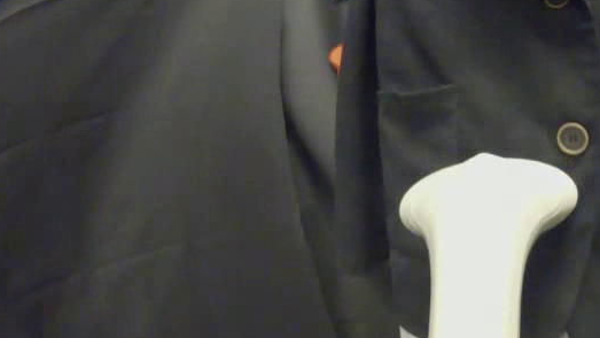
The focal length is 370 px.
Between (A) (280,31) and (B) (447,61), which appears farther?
(A) (280,31)

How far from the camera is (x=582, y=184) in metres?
0.182

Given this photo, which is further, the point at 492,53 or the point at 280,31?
the point at 280,31

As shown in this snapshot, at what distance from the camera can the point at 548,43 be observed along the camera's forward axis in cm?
20.0

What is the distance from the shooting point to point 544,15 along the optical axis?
20.0cm

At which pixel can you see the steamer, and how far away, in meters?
(477, 314), 0.100 meters

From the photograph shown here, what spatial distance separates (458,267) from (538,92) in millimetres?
171

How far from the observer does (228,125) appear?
2.846 feet

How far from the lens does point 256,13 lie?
0.889 m

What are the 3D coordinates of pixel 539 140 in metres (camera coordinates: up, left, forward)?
(0.026, -0.154, 0.207)

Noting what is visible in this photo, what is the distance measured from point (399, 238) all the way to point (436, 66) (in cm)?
16.6

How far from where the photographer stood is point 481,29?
0.237m

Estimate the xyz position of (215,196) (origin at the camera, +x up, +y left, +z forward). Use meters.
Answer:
(-0.061, 0.205, 0.855)

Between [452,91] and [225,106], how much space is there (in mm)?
679

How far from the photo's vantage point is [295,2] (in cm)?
91.7

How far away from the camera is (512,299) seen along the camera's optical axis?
0.102m

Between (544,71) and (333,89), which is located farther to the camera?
(333,89)

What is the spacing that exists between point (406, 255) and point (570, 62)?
218mm
